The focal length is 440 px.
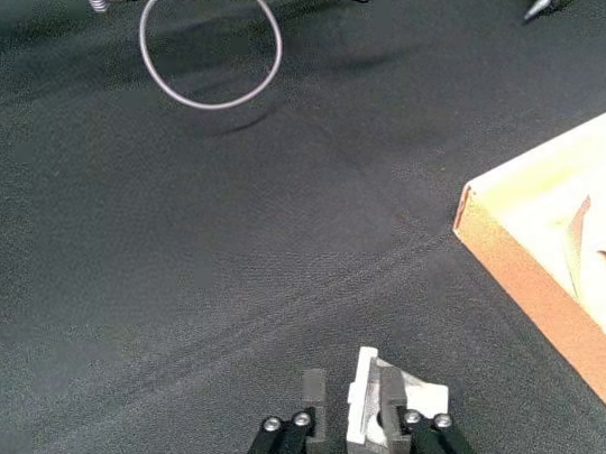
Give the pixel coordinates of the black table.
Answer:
(186,247)

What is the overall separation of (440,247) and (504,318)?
49mm

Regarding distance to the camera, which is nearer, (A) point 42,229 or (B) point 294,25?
(A) point 42,229

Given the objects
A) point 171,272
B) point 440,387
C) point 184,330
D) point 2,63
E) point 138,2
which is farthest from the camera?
point 138,2

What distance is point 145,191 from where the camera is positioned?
0.28 m

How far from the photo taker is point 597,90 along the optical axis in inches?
11.91

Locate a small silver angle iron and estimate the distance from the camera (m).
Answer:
[365,408], 0.155 m

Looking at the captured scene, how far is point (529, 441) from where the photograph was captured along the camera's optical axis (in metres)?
0.18

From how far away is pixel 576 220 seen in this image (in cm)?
23.6

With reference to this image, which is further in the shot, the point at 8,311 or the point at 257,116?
the point at 257,116

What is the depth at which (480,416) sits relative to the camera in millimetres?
186

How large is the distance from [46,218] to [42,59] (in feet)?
0.57

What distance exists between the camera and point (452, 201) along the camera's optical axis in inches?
10.05

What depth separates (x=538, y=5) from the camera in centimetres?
34.3

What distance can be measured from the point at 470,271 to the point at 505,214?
0.04 m

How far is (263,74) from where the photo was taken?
0.34 metres

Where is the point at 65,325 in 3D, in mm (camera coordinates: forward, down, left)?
(229, 51, 122)

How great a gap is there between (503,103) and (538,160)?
9.5cm

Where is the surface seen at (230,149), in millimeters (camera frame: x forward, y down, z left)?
(293, -51, 47)
